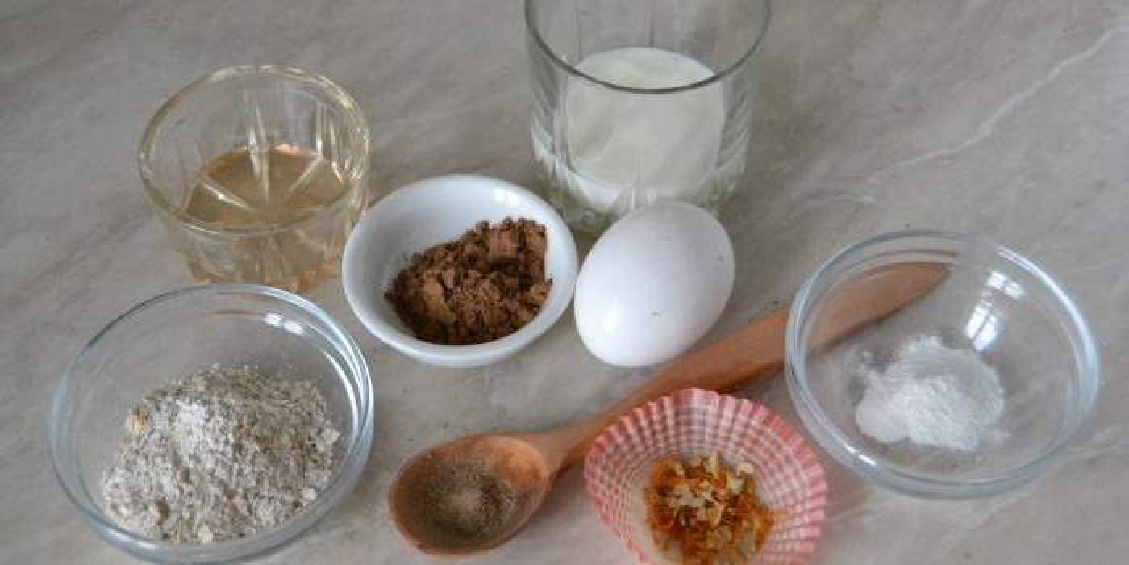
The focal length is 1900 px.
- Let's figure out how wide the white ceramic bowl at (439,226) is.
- 0.079 metres.
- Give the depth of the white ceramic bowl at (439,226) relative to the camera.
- 0.653 metres.
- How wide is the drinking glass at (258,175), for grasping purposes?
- 0.080 metres.
